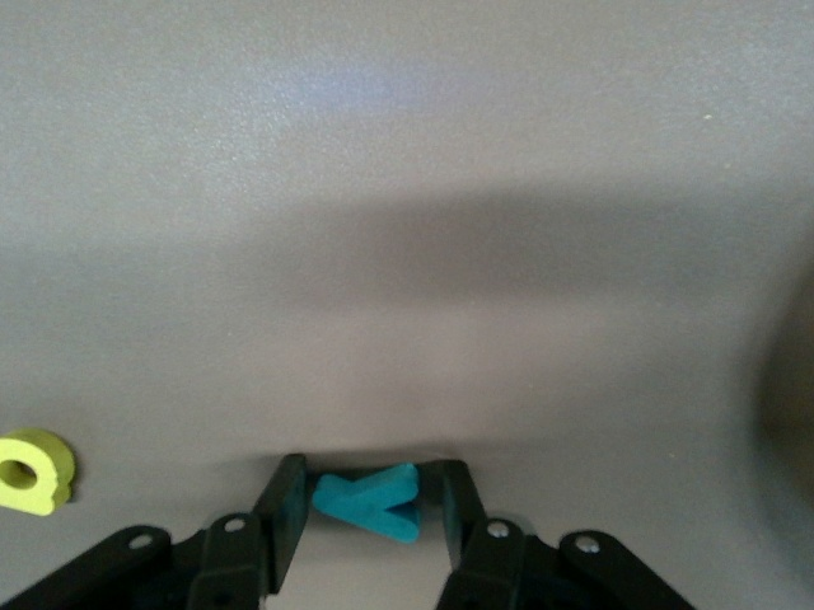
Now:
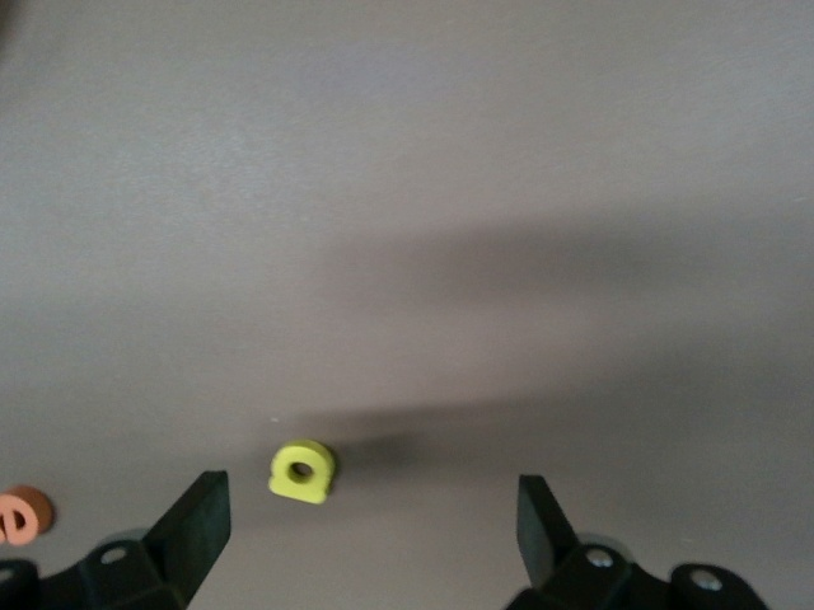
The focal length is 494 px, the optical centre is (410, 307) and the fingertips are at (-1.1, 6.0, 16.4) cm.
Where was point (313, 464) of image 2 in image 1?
[33, 463]
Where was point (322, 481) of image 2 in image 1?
[49, 486]
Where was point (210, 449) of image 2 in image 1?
out of view
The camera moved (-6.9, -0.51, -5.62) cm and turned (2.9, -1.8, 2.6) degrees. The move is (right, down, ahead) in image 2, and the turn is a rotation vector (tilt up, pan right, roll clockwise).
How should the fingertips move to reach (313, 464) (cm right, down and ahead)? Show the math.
In image 1: (33, 463)
Lens distortion: small
Without the rotation = (33, 463) rotated by (-2.9, 1.8, -2.6) degrees = (58, 504)
Parallax in x = 58 - 313 = -255 px
Pixels from centre = 58 - 410 = -352 px
Depth = (focal length × move right - pixels from centre × move ahead) / parallax = (494 × (-6.9) - (-352) × (-5.62)) / (-255) = (-3408.6 - 1978.24) / (-255) = -5386.84 / (-255) = 21.1 cm
Right of the camera = (x - centre x) × depth / focal length = (313 - 410) × 21.1 / 494 = -4.1 cm
Down from the camera = (y - centre y) × depth / focal length = (464 - 307) × 21.1 / 494 = 6.7 cm
From the fingertips = (right, down, depth) - fingertips = (-4.1, 6.7, 21.1) - (-1.1, 6.0, 16.4) = (-3.0, 0.7, 4.7) cm
Between the fingers? no
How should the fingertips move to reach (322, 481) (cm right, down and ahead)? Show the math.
In image 1: (49, 486)
Lens distortion: small
Without the rotation = (49, 486) rotated by (-2.9, 1.8, -2.6) degrees = (74, 526)
Parallax in x = 74 - 322 = -248 px
Pixels from centre = 74 - 410 = -336 px
Depth = (focal length × move right - pixels from centre × move ahead) / parallax = (494 × (-6.9) - (-336) × (-5.62)) / (-248) = (-3408.6 - 1888.32) / (-248) = -5296.92 / (-248) = 21.4 cm
Right of the camera = (x - centre x) × depth / focal length = (322 - 410) × 21.4 / 494 = -3.8 cm
Down from the camera = (y - centre y) × depth / focal length = (481 - 307) × 21.4 / 494 = 7.5 cm
From the fingertips = (right, down, depth) - fingertips = (-3.8, 7.5, 21.4) - (-1.1, 6.0, 16.4) = (-2.7, 1.5, 5.0) cm
Between the fingers? no
